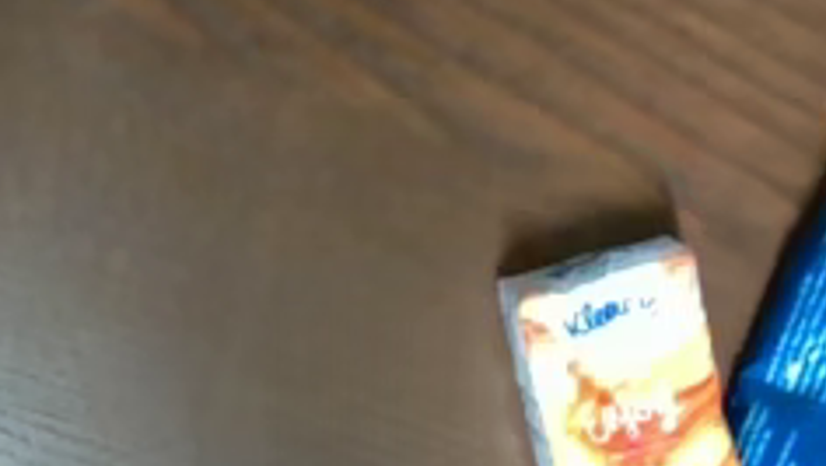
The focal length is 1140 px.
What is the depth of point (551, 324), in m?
0.311
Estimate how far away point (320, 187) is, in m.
0.327
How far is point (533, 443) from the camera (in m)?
0.342
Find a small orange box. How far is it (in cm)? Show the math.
Position in the image: (603, 313)
Opposite edges: (525, 408), (716, 366)
Apparent size = sqrt((716 - 525)^2 + (408 - 366)^2) = 196 px
True size: about 5.6 cm
Depth = focal length * true size / apparent size = 1140 * 5.6 / 196 = 32.6 cm
